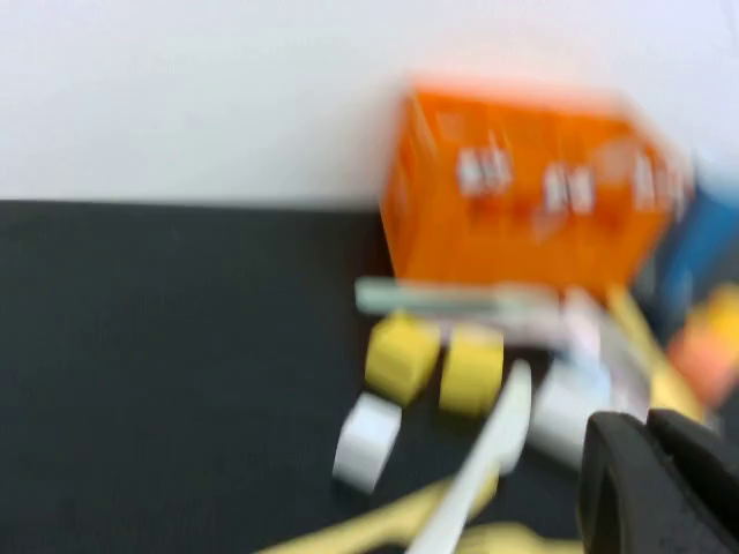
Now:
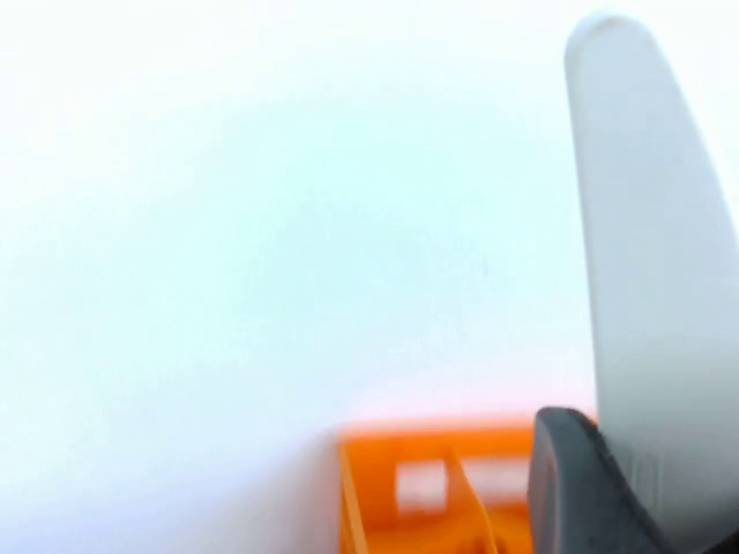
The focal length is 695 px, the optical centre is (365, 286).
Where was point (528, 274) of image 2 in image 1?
out of view
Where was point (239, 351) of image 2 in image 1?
out of view
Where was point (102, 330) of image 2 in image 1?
out of view
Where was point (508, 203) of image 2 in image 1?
out of view
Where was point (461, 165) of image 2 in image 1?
out of view
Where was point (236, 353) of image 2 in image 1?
out of view
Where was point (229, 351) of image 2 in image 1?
out of view
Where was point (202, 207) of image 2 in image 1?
out of view
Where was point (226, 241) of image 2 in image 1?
out of view
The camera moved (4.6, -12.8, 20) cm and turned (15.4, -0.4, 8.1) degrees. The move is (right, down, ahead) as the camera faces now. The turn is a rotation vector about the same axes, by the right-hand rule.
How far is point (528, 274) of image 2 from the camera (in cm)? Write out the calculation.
In image 1: out of view, so can't triangulate
Estimated depth ≈ 47.3 cm
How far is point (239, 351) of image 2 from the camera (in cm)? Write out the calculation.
In image 1: out of view, so can't triangulate
Estimated depth ≈ 46.5 cm
